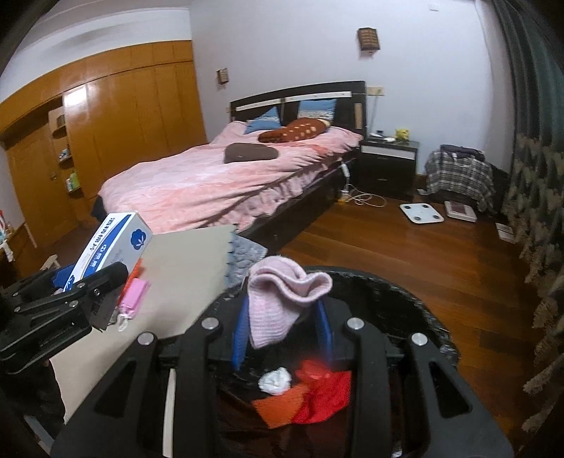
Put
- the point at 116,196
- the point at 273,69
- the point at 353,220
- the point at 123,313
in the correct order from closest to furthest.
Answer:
the point at 123,313, the point at 116,196, the point at 353,220, the point at 273,69

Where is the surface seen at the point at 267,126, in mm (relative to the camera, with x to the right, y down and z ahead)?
(-166, -1138, 2162)

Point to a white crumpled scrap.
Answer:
[276,379]

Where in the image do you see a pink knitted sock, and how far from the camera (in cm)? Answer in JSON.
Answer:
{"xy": [282, 299], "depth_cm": 10.6}

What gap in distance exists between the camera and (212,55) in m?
2.415

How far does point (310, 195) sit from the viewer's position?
4.458 ft

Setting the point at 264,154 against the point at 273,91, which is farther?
the point at 273,91

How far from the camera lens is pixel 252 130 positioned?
2188 millimetres

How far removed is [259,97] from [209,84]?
1.196 m

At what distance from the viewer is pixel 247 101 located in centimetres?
247.8

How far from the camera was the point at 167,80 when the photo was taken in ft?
8.040

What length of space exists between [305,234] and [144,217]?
954 mm

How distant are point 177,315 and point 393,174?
1749 mm

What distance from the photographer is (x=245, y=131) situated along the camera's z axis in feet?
7.426

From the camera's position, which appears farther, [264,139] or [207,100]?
[207,100]

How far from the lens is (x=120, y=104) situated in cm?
202.7

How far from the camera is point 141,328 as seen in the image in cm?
28.4

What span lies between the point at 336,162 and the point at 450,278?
1.136 meters

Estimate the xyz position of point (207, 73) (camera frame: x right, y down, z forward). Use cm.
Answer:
(-121.4, -254.7, 265.1)
